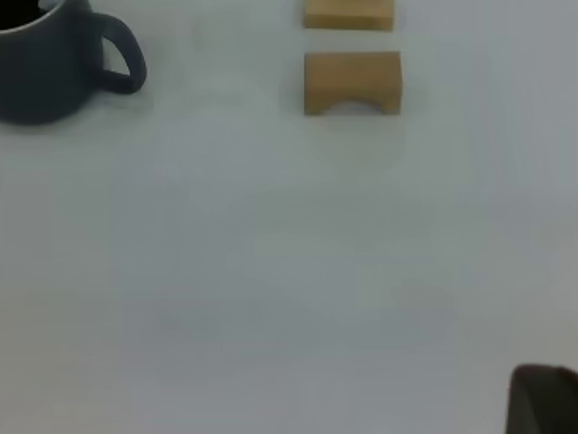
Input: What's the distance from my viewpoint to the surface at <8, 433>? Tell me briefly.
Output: The surface at <8, 433> sits about 19.5 inches away.
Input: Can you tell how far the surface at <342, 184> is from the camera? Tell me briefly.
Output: I'd say 22.7 inches.
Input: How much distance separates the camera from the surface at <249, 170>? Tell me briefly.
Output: Somewhere near 22.8 inches.
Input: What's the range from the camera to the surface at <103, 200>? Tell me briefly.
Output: It's roughly 22.3 inches from the lens.
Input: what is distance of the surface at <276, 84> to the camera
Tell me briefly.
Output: Depth: 24.2 inches.
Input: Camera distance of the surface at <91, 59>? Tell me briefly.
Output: Maybe 23.2 inches.
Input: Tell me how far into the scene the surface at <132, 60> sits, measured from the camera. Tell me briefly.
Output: About 22.8 inches from the camera.
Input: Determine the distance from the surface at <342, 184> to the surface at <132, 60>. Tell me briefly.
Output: About 5.8 inches, straight-line.
